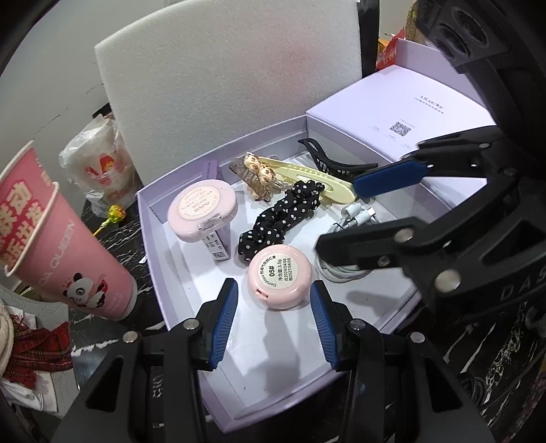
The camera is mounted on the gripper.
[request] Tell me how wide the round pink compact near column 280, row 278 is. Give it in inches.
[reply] ~1.9 in.
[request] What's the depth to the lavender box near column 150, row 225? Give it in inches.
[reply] ~6.8 in.
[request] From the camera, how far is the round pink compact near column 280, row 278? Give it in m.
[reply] ~0.147 m.
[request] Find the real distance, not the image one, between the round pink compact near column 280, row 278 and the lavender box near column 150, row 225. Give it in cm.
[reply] ~12.8 cm.
